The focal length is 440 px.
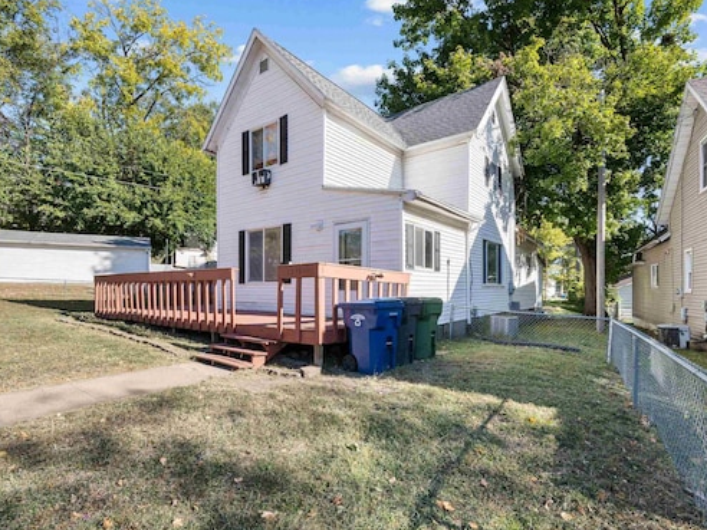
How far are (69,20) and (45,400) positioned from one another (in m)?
37.3

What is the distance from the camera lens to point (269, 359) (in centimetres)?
708

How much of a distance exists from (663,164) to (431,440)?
61.2 feet

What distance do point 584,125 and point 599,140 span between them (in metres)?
0.73

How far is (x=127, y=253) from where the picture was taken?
27.3m

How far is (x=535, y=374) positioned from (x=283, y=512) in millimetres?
5208

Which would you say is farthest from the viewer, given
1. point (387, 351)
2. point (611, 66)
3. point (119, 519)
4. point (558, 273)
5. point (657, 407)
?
point (558, 273)

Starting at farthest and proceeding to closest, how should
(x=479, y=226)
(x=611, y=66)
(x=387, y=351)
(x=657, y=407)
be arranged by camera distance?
(x=611, y=66), (x=479, y=226), (x=387, y=351), (x=657, y=407)

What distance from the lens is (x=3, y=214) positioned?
27152 millimetres

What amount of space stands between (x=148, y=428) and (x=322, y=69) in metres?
14.1

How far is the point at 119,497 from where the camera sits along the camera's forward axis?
9.51 feet

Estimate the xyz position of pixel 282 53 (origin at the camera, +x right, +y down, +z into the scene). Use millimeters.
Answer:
(-1881, -5600, 11587)

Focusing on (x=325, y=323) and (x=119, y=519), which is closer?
(x=119, y=519)

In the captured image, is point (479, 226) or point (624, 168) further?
point (624, 168)

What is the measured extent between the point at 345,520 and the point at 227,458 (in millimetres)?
1217

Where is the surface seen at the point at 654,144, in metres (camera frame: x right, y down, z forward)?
(11.53, -4.62, 16.71)

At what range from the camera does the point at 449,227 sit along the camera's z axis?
11422 mm

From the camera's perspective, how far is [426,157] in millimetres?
13213

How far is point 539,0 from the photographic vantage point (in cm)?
2014

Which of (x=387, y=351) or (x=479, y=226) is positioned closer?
(x=387, y=351)

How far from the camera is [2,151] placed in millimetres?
28299

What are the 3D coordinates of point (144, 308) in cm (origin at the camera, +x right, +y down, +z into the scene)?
(-516, 106, 1085)

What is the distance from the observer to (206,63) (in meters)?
35.1
